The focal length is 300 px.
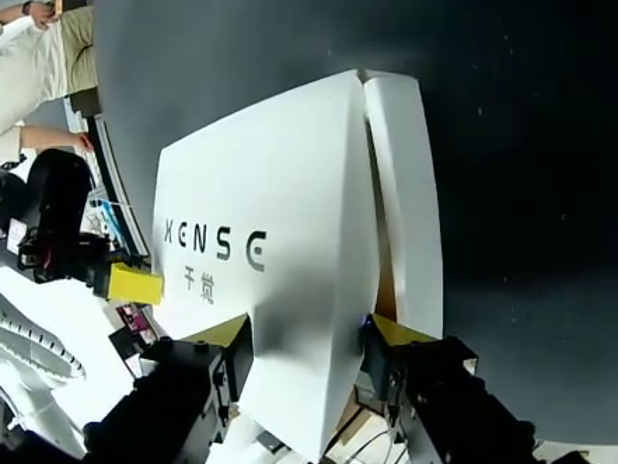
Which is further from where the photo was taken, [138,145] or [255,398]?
[138,145]

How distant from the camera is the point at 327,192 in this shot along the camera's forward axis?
98mm

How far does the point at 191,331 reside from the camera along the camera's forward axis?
0.587 ft

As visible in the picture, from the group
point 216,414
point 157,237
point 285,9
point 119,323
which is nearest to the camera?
point 216,414

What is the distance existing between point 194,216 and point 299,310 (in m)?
0.095

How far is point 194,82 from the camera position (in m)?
0.216

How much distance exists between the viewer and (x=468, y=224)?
4.56 inches

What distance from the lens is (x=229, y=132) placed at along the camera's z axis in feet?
0.450

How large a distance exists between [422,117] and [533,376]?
150mm

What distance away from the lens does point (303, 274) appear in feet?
0.349

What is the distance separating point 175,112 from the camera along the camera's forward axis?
0.850 ft

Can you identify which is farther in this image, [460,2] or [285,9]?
[285,9]

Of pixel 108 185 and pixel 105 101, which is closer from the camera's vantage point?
pixel 105 101

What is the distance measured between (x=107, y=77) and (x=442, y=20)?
24.08 inches

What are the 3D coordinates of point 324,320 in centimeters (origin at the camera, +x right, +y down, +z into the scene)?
(0.5, 3.1, 10.1)

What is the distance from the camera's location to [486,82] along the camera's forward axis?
0.085 m

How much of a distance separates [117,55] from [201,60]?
0.318 meters

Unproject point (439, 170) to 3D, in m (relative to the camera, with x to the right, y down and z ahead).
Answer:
(0.056, -0.026, 0.116)

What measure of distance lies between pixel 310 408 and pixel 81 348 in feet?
11.960

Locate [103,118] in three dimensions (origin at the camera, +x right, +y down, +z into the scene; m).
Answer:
(-0.923, -0.490, 1.009)

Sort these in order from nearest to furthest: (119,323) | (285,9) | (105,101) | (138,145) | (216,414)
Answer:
(216,414) → (285,9) → (138,145) → (105,101) → (119,323)

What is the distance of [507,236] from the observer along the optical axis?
0.104 metres

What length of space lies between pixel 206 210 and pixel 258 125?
0.196ft
